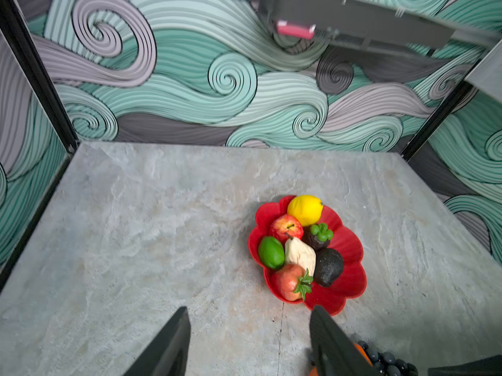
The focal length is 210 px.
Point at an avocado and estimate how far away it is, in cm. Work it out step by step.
Pixel: (330, 261)
Edge pixels: (315, 266), (343, 269)
Size in pixels = sqrt((343 - 315)^2 + (269 - 266)^2) = 28 px
True size: about 5.4 cm
Distance = focal length * true size / size in pixels = 210 * 5.4 / 28 = 40.5 cm
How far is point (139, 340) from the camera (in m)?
0.34
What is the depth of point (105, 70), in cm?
51.9
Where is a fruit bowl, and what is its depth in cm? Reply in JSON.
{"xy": [349, 286], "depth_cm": 42.2}
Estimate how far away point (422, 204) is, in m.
0.68
